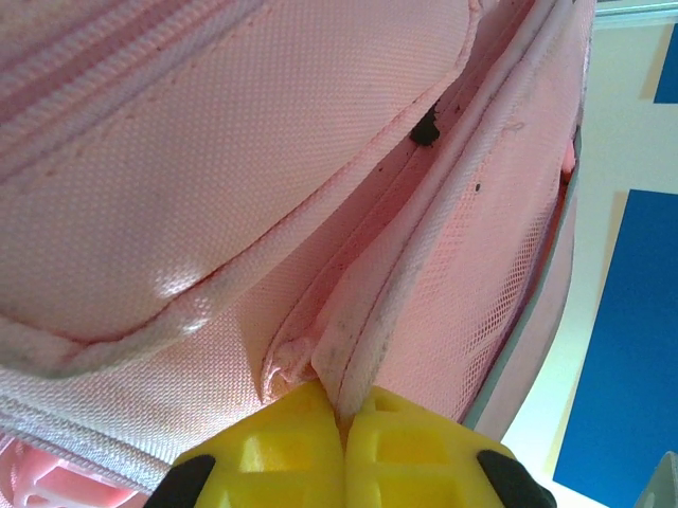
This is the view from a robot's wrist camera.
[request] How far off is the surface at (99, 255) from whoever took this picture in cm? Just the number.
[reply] 6.2
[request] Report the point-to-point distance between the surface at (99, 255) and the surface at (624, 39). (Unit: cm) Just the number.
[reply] 69.5
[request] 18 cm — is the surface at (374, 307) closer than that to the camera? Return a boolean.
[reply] True
